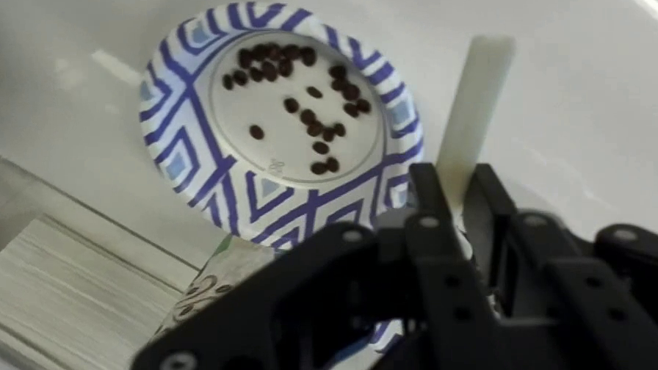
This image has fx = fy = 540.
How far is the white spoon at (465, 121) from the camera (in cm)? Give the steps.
Actual size: about 1.2 cm
Edge pixels: (448, 116), (487, 129)
Apparent size = sqrt((487 - 448)^2 + (129 - 116)^2) = 41 px
Depth = focal length * actual size / apparent size = 540 * 1.2 / 41 = 15.8 cm
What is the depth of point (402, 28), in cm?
26.8
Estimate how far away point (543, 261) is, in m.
0.108
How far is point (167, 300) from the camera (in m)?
0.402
